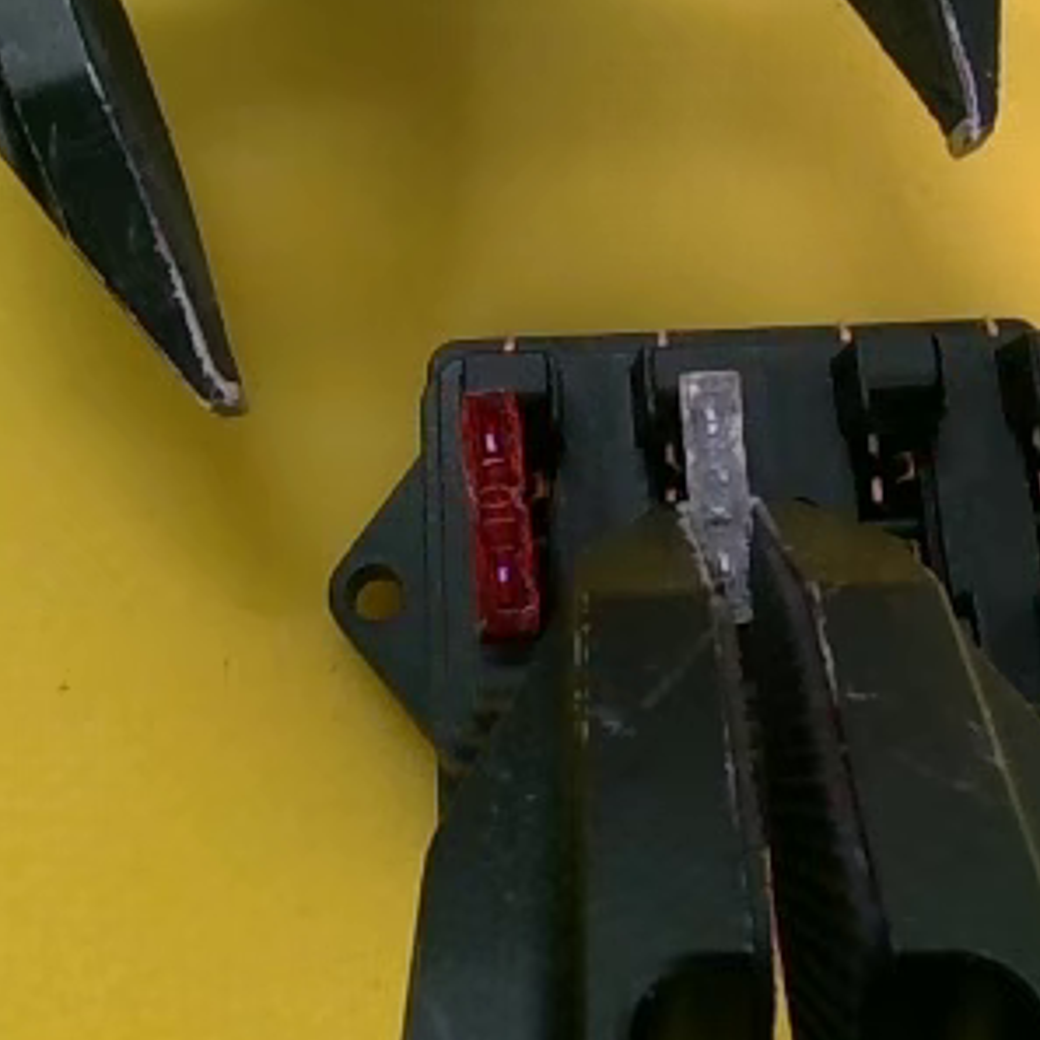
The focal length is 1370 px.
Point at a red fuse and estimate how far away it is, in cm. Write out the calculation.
Pixel: (505, 562)
Opposite edges: (489, 392), (511, 639)
Span in the image = √((511 − 489)² + (639 − 392)²) = 248 px
Physical span ≈ 2.2 cm
Distance = focal length × physical span ÷ span in the image = 1370 × 2.2 ÷ 248 = 12.2 cm
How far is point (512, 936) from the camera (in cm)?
6.2
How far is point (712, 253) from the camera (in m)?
0.152
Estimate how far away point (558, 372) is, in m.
0.129
